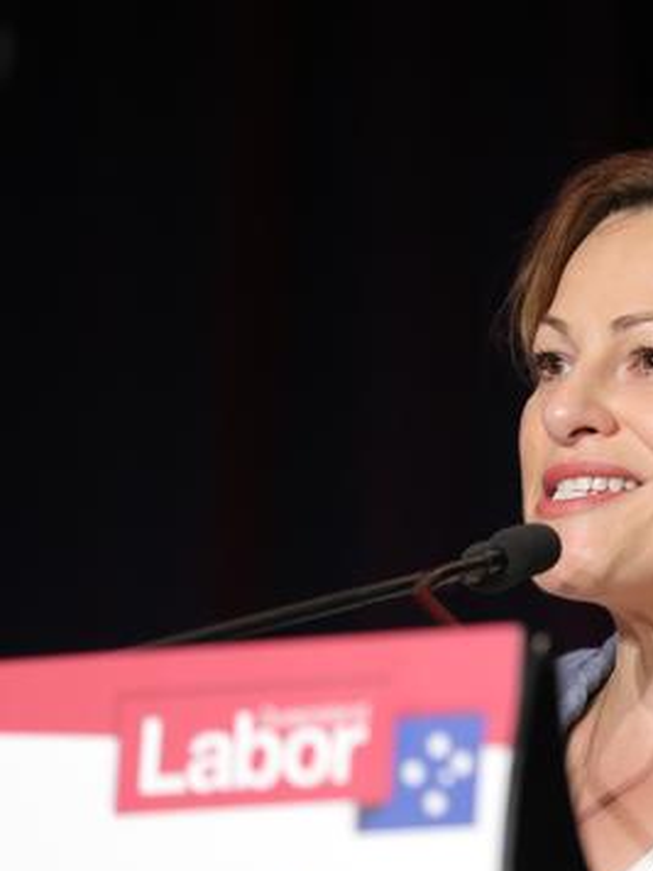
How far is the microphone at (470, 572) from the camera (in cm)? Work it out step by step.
Opposite edges: (146, 646), (540, 524)
Actual size across the view ≈ 19.1 cm
Size in pixels = sqrt((540 - 146)^2 + (646 - 524)^2) = 412 px
Focal length ≈ 9650 px
Distance = focal length * actual size / size in pixels = 9650 * 19.1 / 412 = 447.4 cm
